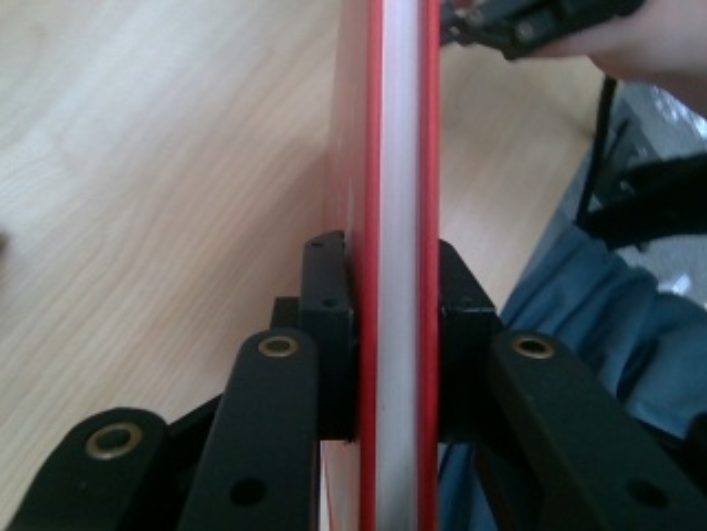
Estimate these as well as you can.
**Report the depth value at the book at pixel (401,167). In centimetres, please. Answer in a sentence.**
From the viewpoint of this photo, the book at pixel (401,167) is 8.1 centimetres away.

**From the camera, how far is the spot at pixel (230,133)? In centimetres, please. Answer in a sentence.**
The depth of the spot at pixel (230,133) is 29.3 centimetres.

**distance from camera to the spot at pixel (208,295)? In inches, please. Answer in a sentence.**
The camera is separated from the spot at pixel (208,295) by 11.1 inches.

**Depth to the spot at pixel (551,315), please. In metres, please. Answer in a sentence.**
The range from the camera to the spot at pixel (551,315) is 0.416 metres.

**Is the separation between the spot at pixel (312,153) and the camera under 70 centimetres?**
Yep.

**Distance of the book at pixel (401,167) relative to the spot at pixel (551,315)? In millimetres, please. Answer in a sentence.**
As the crow flies, the spot at pixel (551,315) to the book at pixel (401,167) is 375 millimetres.

